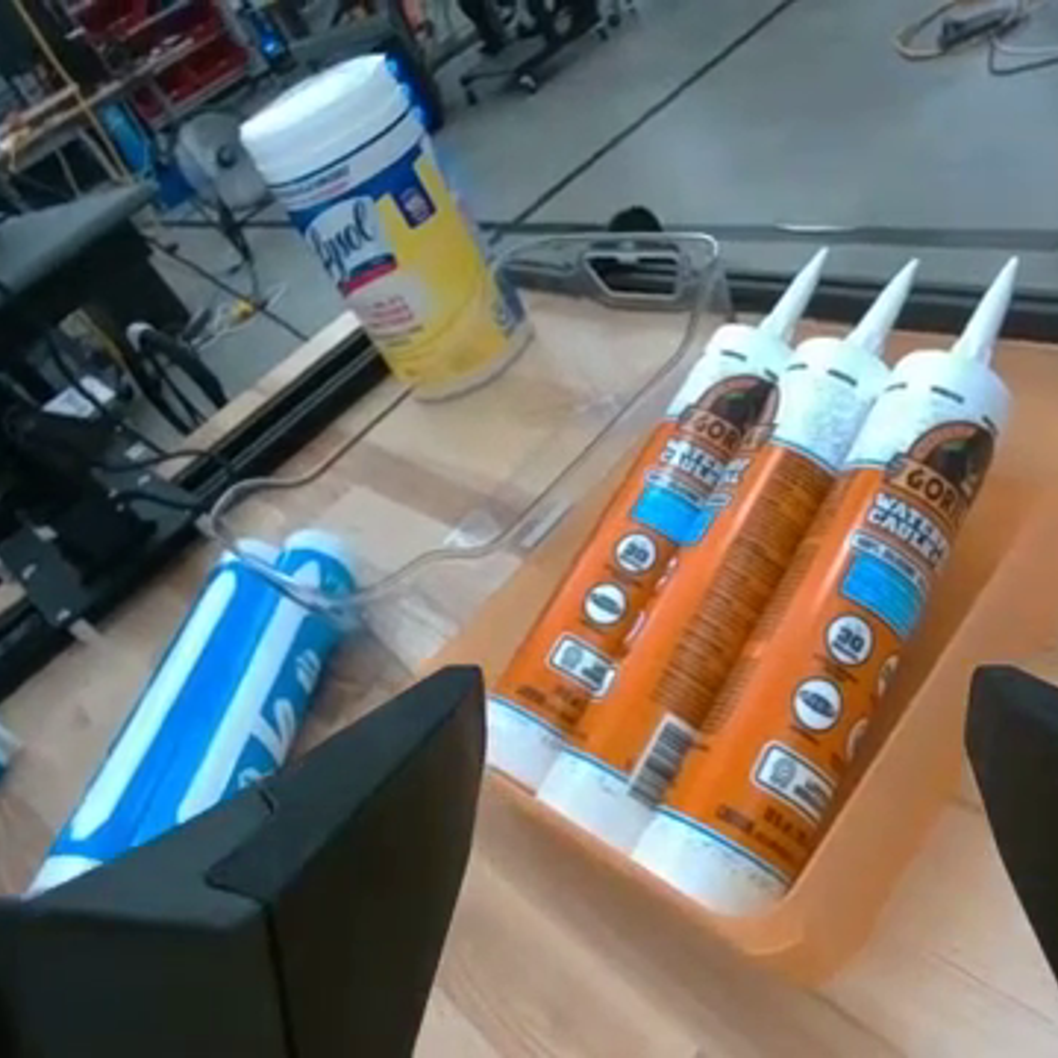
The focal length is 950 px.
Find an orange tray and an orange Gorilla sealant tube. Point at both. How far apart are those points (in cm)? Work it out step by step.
Orange tray: pixel (1038, 524), depth: about 30.8 cm
Orange Gorilla sealant tube: pixel (615, 768), depth: about 32.1 cm
Offset across the image: about 16.1 cm
Depth offset = 32.1 - 30.8 = 1.3 cm
Distance = sqrt(offset across the image^2 + depth offset^2) = sqrt(16.1^2 + 1.3^2) = 16.2 cm
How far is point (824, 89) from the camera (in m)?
3.210
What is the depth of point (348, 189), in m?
0.583
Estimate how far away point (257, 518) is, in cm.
67.0
